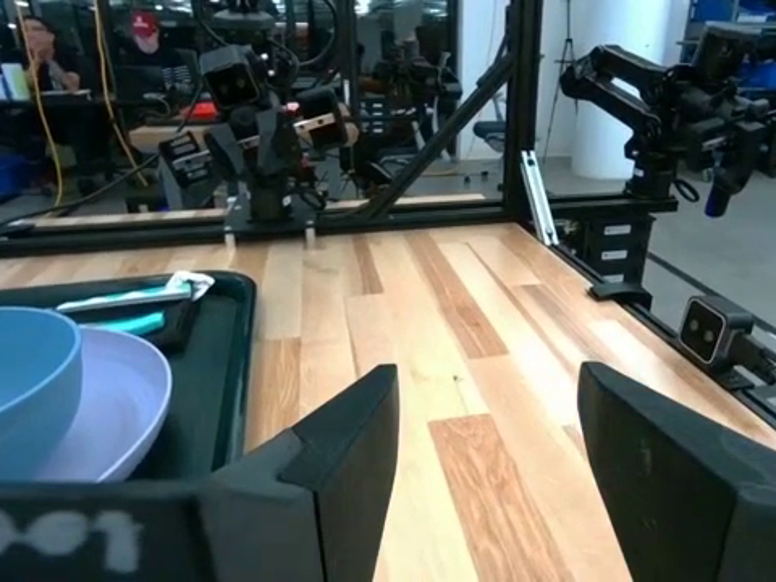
Operator: Along the approach vector, what's the offset from the TCP to the light blue bowl at pixel (x=2, y=350)?
Robot: 20.5 cm
Operator: alignment move for the lavender plate at pixel (x=125, y=398)?
Robot: Left by 23.6 cm, down by 13.6 cm
Operator: The light blue bowl at pixel (x=2, y=350), left of the hand or right of it?
Robot: Left
Operator: Tool tip moves 10 cm along its heading. Still short of the lavender plate at pixel (x=125, y=398) afterwards? Reply YES or NO.
Robot: YES
